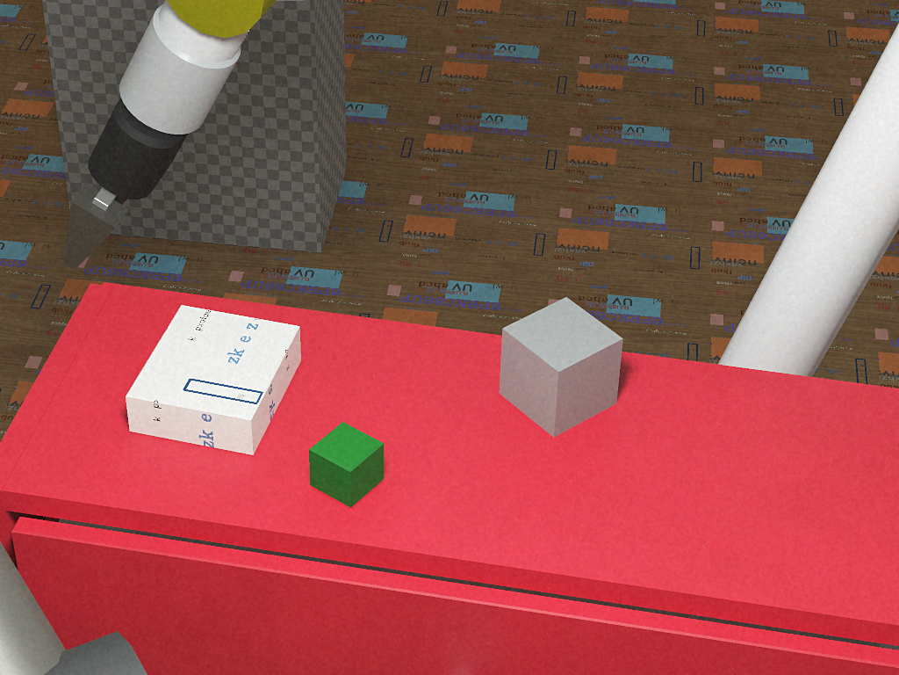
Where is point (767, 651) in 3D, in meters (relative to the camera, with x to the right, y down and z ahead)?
(0.161, 0.159, 0.930)

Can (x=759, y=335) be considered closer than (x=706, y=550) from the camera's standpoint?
No

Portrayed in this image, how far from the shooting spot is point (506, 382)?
1041mm

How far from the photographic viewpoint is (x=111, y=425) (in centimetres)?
102.3

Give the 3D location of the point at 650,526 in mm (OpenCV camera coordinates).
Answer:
(106, 100, 969)

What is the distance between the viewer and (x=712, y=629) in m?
0.936

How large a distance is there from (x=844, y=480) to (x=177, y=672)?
384 millimetres

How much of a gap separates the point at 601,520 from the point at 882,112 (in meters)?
0.306

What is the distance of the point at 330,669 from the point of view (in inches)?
39.46

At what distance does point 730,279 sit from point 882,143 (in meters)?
1.882

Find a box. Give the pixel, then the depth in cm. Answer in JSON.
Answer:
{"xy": [214, 380], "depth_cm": 101.3}

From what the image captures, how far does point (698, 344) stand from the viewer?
2823 millimetres

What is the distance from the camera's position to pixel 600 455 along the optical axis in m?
1.012

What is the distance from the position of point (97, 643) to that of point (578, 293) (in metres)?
2.204

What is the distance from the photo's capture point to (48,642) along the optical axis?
744mm

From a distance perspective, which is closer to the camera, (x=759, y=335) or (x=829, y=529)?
(x=829, y=529)

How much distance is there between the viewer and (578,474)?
3.281ft

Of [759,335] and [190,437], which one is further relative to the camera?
[759,335]
